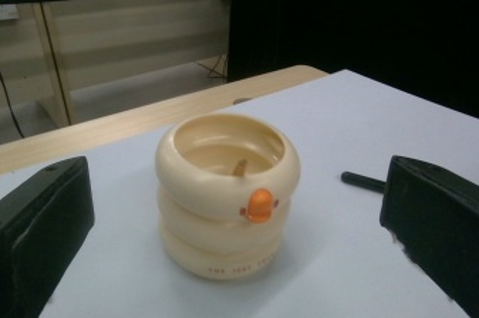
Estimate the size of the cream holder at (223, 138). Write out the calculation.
Actual size ≈ 12.3 cm
Edge pixels: (227, 114), (227, 277)
Size in pixels = 277 − 114 = 163 px
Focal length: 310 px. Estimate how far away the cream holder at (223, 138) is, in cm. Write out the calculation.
Depth = focal length × actual size ÷ size in pixels = 310 × 12.3 ÷ 163 = 23.4 cm
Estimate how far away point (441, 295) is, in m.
0.234
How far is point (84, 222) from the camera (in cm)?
8.3
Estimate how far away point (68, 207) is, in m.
0.076
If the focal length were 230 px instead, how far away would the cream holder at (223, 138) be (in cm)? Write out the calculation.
Depth = focal length × actual size ÷ size in pixels = 230 × 12.3 ÷ 163 = 17.4 cm
